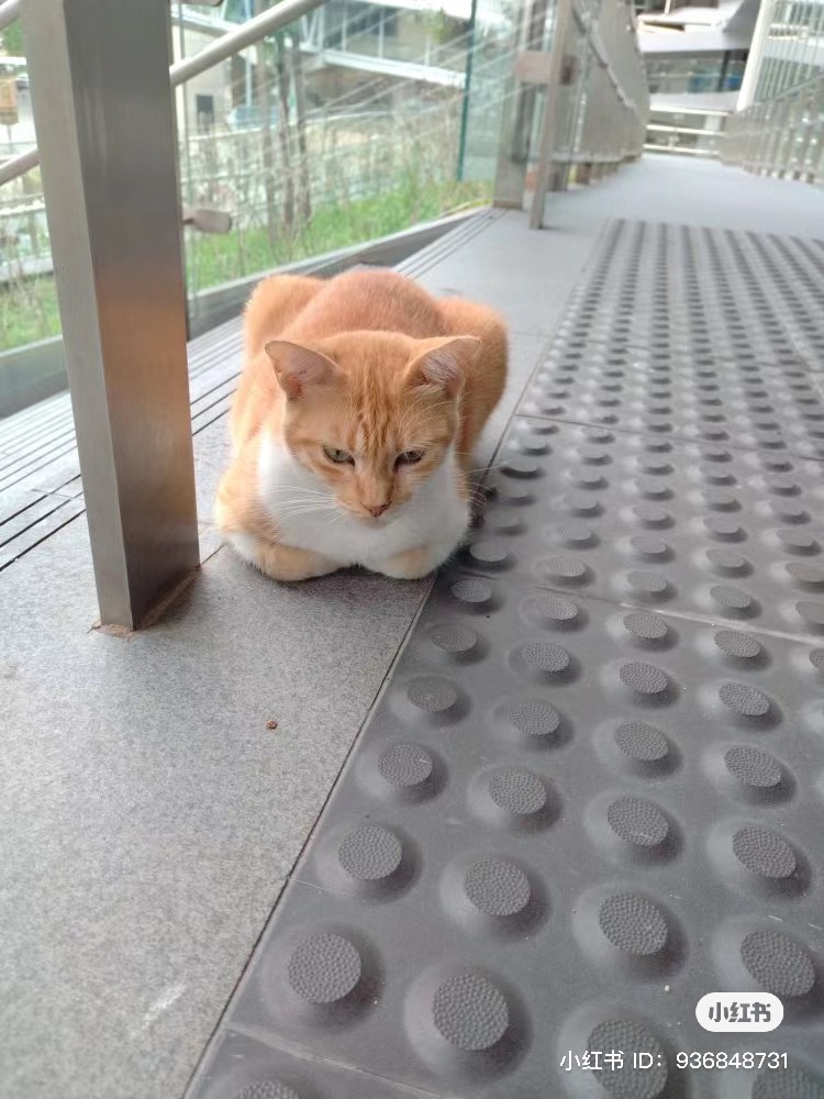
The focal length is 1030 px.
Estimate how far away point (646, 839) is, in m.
0.615
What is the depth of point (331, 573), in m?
0.826
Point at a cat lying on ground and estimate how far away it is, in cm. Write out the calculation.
Location: (357, 424)
Endpoints: (298, 578), (410, 281)
Span in the image = √((410 - 298)² + (578 - 281)²) = 317 px
Physical span ≈ 25.0 cm
Distance = focal length × physical span / span in the image = 1030 × 25.0 / 317 = 81.2 cm
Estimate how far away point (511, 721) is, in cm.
68.9
